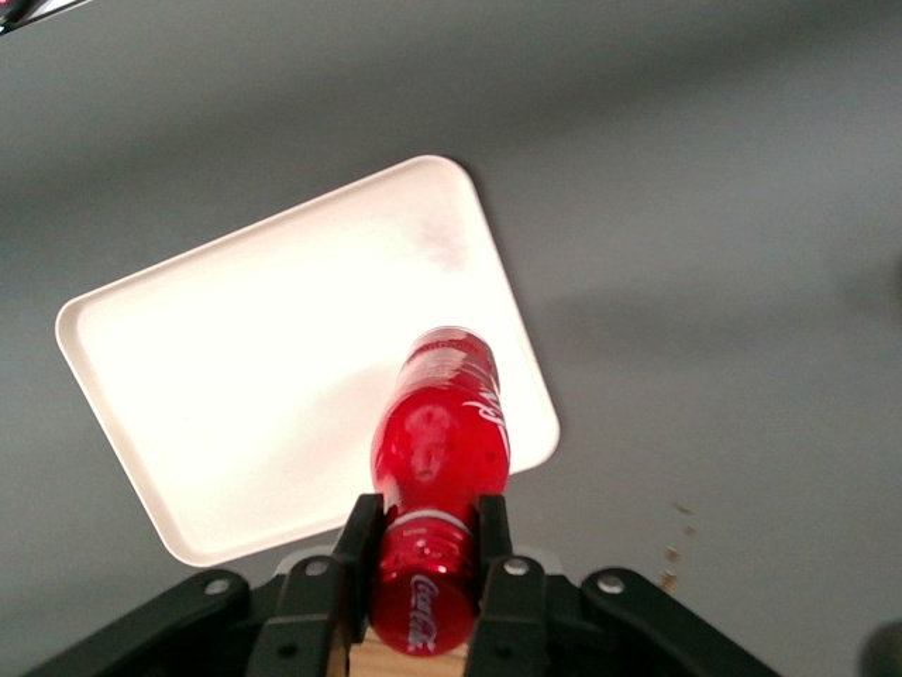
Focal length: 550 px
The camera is 43.4cm above the work surface.
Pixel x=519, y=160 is 0.0cm above the work surface.
